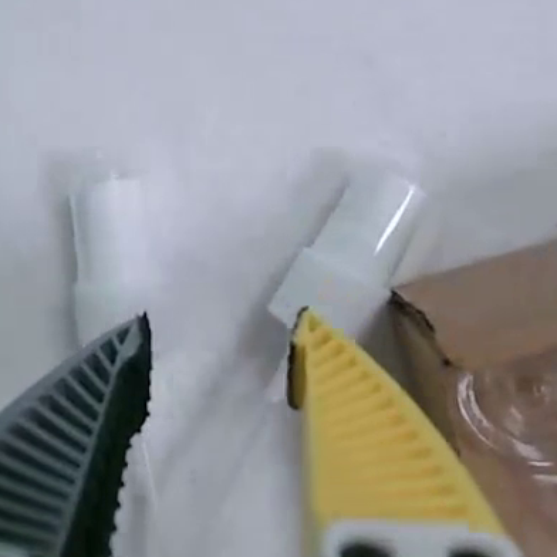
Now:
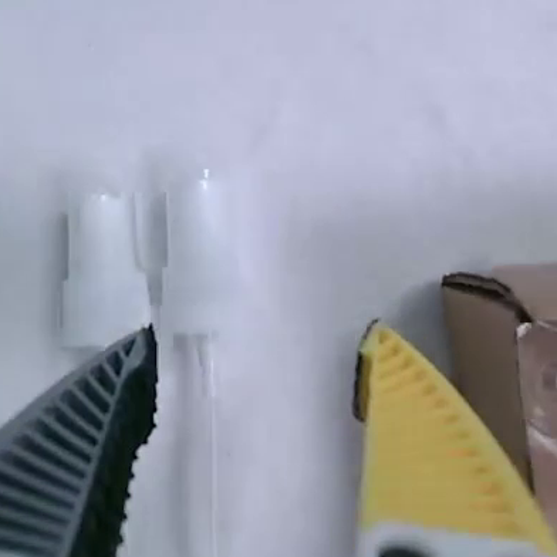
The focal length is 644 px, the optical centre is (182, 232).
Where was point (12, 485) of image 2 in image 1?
on the gripper
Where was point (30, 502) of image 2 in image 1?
on the gripper
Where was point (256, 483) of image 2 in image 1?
[236, 532]
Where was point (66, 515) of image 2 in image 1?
on the gripper
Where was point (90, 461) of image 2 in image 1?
on the gripper
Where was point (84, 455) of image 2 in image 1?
on the gripper
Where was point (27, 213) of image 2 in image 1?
out of view
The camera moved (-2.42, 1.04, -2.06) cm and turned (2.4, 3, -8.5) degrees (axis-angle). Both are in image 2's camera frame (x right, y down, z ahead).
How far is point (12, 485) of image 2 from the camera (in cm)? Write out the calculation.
In image 1: it moves with the camera, so can't triangulate
Depth by eye ~ 9.2 cm
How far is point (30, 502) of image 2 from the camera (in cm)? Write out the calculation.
In image 1: it moves with the camera, so can't triangulate
Depth by eye ~ 8.9 cm
